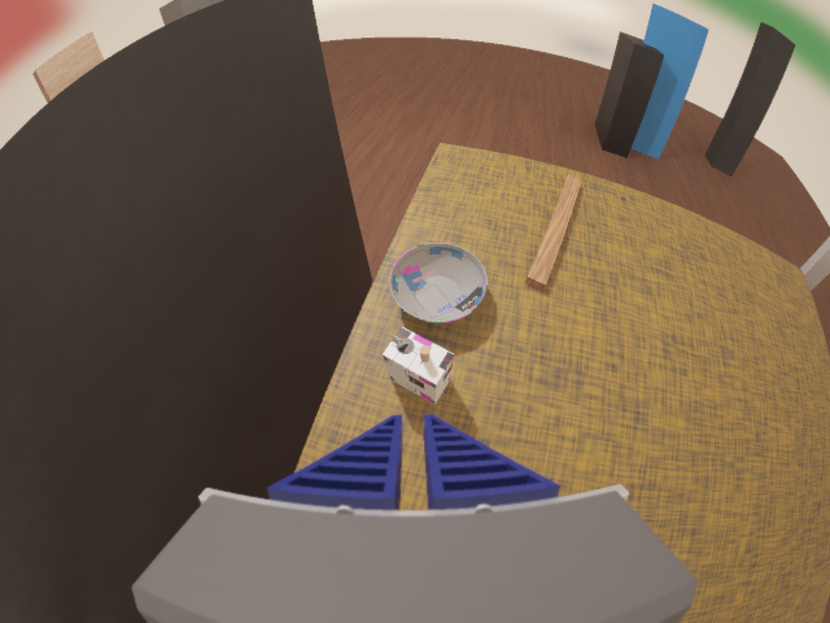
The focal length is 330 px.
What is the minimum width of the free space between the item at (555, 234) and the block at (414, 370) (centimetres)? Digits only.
18.1
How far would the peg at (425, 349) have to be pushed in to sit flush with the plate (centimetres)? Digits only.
2.0
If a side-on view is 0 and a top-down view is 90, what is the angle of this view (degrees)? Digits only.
59
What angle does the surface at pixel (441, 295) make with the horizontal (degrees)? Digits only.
0
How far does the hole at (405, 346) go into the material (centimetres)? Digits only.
1.4
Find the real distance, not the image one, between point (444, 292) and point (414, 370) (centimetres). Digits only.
16.2
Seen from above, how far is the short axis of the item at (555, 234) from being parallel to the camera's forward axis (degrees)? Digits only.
60
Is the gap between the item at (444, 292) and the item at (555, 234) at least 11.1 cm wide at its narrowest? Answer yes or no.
no
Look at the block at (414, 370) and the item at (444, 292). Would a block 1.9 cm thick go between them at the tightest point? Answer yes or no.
yes
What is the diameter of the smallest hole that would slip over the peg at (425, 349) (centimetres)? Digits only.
1.0
